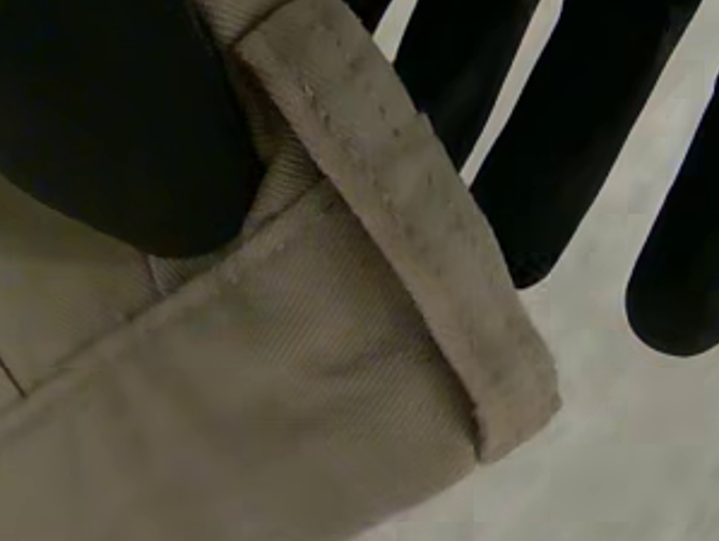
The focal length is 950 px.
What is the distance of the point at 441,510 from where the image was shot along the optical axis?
58.2 cm

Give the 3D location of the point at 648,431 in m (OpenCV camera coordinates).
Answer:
(0.173, 0.097, 0.559)

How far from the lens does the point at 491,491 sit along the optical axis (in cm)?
57.8

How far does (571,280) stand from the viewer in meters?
0.594

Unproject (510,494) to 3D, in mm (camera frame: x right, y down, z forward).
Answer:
(93, 138, 574)

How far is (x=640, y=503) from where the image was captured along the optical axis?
0.550m

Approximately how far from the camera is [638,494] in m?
0.552

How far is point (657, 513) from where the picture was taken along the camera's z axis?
0.546 meters

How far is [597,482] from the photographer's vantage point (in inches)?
22.07

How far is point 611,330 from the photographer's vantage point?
58.1 centimetres

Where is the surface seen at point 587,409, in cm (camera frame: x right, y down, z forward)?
(14.0, 8.6, 57.3)

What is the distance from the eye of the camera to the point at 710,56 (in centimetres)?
59.9
